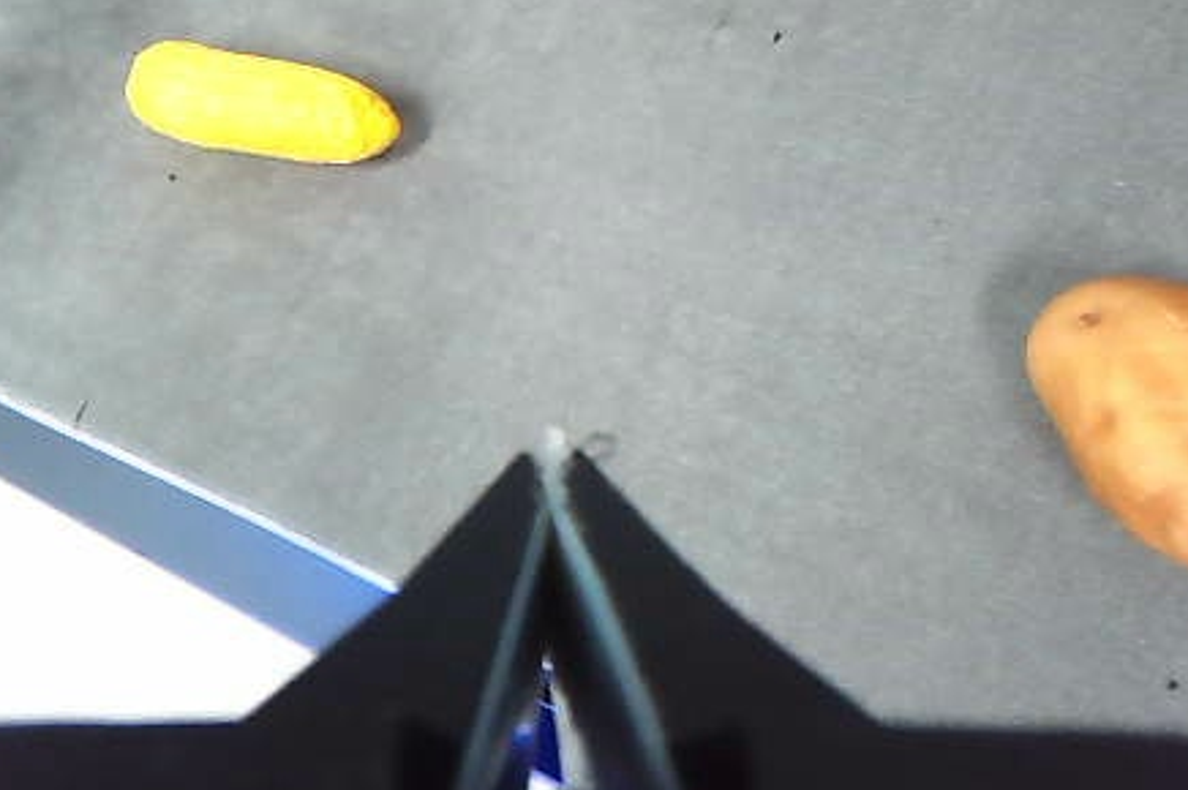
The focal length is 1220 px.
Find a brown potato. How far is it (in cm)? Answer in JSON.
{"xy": [1175, 420], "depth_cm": 33.7}
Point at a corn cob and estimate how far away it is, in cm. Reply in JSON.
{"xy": [262, 104], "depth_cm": 51.2}
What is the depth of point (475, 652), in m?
0.088
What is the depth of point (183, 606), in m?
0.473
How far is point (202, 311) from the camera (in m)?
0.526
